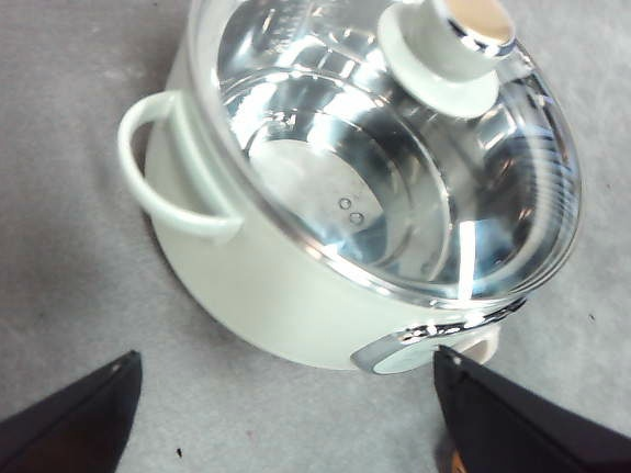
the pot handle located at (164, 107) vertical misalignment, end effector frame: up by 5.9 cm
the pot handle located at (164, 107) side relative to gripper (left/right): left
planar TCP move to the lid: right by 8.7 cm; up by 2.9 cm
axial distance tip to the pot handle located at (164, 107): 13.2 cm
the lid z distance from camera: 38.6 cm
